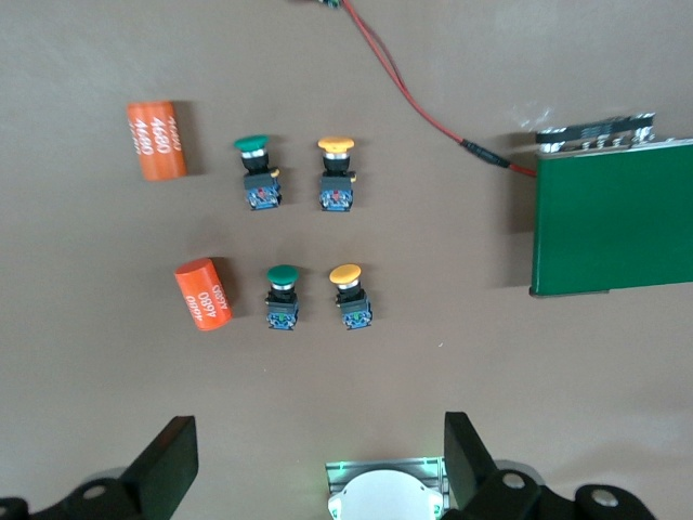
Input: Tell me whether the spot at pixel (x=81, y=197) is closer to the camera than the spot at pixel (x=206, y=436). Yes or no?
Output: Yes
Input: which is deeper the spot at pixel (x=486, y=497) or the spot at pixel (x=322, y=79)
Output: spot at pixel (x=322, y=79)
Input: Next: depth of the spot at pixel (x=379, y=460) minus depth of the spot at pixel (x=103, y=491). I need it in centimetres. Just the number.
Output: 56.0
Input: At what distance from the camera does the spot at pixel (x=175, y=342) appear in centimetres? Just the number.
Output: 58.6
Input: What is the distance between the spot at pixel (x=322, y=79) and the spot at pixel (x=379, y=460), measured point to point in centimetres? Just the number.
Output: 55.8
